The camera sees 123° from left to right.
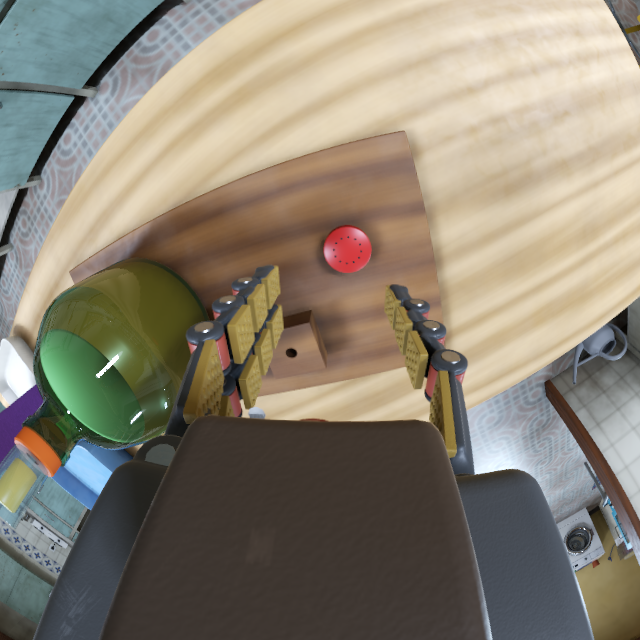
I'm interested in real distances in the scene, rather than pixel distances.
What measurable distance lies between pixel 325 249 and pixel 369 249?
0.042m

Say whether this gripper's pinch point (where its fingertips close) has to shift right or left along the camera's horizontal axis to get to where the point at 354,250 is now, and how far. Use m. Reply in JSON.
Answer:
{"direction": "right", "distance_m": 0.026}

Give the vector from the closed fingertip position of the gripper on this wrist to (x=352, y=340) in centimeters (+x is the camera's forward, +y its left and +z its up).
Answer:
(16.8, -3.0, -2.8)

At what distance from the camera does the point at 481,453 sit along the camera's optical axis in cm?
170.6

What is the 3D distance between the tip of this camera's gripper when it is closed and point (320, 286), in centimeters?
14.3

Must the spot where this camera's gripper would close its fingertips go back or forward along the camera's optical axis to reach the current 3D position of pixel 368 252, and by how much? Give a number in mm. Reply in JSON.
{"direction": "forward", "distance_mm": 107}

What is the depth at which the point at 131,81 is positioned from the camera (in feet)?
2.667

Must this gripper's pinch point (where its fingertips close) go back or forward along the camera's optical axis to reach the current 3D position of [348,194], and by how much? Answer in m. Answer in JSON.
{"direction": "forward", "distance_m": 0.095}

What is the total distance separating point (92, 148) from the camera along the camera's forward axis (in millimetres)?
949

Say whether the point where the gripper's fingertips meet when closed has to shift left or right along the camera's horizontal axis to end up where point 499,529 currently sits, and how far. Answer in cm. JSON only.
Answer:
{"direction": "right", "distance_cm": 2.2}

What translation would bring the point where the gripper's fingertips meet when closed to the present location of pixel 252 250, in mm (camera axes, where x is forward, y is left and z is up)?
(126, 76, 66)

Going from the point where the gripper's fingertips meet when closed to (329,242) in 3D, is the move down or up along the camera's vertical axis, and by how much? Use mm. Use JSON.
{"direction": "up", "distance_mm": 68}

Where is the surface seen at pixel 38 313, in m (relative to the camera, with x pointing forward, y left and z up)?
(0.367, 0.509, 0.012)

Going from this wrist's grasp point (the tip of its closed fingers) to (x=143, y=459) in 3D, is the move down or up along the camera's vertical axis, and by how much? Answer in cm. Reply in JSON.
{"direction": "down", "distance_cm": 3.5}

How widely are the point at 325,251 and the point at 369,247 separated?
0.042m

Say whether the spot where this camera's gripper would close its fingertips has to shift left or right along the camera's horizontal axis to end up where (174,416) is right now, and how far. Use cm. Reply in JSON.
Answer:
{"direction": "left", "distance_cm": 4.5}

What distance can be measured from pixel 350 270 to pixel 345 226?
0.043m

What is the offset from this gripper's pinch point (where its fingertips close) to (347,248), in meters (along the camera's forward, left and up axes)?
(0.107, -0.019, 0.063)

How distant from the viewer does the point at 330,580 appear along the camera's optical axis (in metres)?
0.017

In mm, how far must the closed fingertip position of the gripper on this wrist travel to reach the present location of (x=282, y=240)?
148
